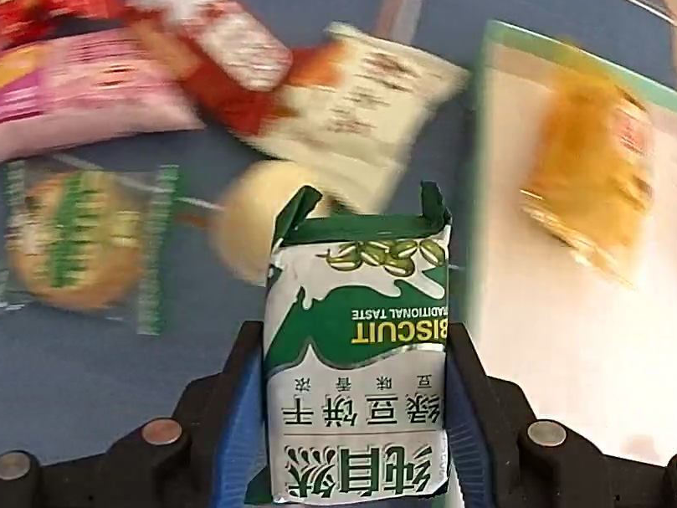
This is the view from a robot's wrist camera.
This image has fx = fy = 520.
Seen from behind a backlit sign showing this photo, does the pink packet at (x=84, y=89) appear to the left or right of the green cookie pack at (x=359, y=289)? right
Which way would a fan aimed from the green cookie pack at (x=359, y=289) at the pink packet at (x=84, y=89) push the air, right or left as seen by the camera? left
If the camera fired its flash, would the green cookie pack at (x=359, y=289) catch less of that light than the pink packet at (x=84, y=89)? no
